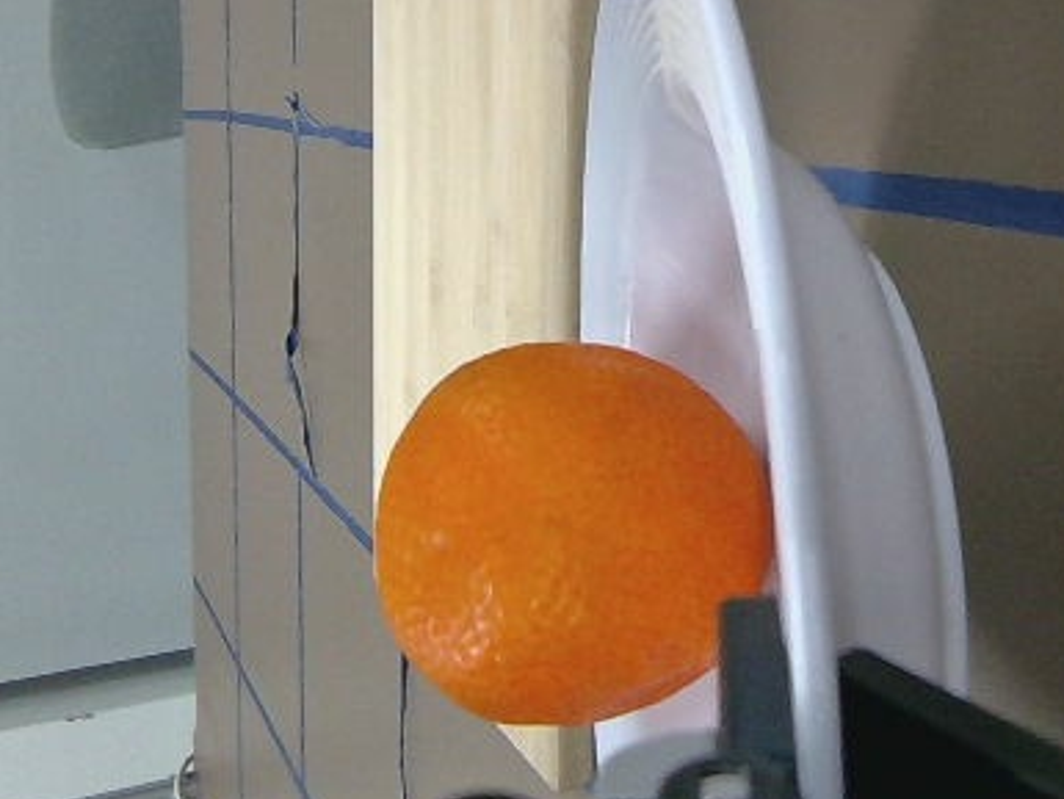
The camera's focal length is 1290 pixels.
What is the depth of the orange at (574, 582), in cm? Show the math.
Physical span: about 6.6 cm
Edge pixels: (574, 344), (574, 722)
Apparent span = 722 - 344 = 378 px
Distance = focal length * physical span / apparent span = 1290 * 6.6 / 378 = 22.5 cm
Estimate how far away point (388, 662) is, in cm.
71.6
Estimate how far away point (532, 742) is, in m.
0.490
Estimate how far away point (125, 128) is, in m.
1.858
